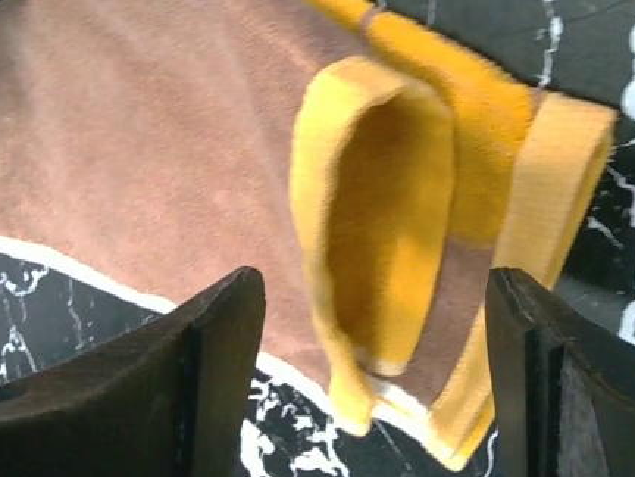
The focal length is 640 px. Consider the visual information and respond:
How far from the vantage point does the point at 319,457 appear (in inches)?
9.98

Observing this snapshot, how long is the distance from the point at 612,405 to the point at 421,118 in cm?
11.2

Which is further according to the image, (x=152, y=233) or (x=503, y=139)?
(x=152, y=233)

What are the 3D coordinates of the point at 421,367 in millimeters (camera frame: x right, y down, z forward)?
(33, 40, 200)

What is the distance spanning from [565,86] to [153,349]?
0.393ft

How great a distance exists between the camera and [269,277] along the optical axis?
21.3 centimetres

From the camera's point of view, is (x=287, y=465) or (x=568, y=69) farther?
(x=287, y=465)

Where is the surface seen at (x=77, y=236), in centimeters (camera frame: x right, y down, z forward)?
(-9.1, -0.1, 25.9)

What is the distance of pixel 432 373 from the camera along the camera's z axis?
0.198 m

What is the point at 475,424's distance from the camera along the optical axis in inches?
7.60

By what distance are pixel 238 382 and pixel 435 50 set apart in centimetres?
10.0

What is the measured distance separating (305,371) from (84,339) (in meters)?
0.140

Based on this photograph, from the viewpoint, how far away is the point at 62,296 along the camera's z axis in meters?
0.313

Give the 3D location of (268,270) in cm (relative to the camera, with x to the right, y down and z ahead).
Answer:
(-1.5, 1.0, 21.3)

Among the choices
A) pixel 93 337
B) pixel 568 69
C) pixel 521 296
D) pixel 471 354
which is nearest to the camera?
pixel 521 296

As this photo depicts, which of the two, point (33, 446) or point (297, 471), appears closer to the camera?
point (33, 446)

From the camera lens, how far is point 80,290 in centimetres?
30.3

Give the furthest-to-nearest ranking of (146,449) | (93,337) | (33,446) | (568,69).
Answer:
(93,337), (568,69), (146,449), (33,446)

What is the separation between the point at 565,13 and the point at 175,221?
146 mm

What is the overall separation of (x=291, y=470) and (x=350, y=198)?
0.444 ft

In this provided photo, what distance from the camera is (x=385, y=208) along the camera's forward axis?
7.16 inches

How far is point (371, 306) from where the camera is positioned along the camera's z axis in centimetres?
19.6

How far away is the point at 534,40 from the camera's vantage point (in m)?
0.158
